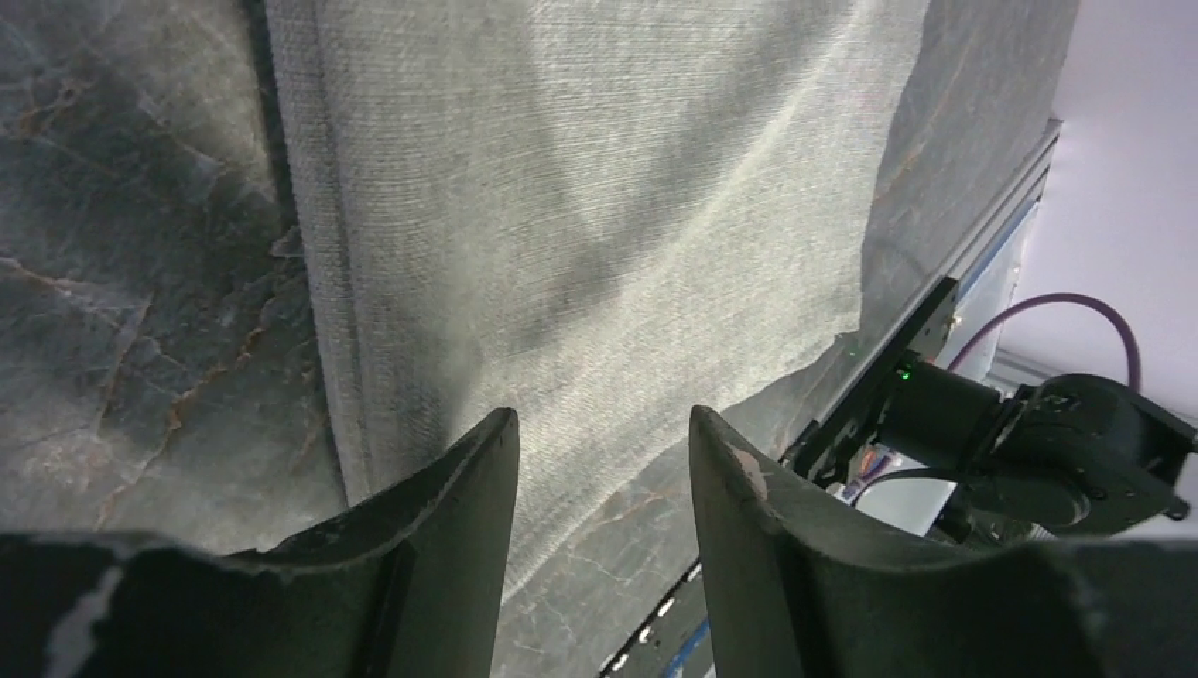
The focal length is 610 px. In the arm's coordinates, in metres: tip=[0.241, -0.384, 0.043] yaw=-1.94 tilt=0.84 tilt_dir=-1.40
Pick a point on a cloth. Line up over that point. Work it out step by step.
Cloth: at (584, 168)
Spot straight below the gripper: (532, 376)
Offset right in the picture ≈ 0.019 m
Offset up in the picture ≈ 0.053 m
Picture right, in the arm's axes = (cos(yaw), sin(yaw)) = (cos(-1.94), sin(-1.94)) = (-0.361, -0.933)
Picture up, in the arm's axes = (-sin(yaw), cos(yaw)) = (0.933, -0.361)
Move = offset right × picture right + offset up × picture up = 0.019 × (-0.361, -0.933) + 0.053 × (0.933, -0.361) = (0.043, -0.037) m
Goal = tip + move = (0.241, -0.384) + (0.043, -0.037) = (0.284, -0.421) m
Length of the move = √(0.043² + (-0.037)²) = 0.057 m
Lined up to begin with (within 0.02 m)? 0.057 ≥ 0.02, so no
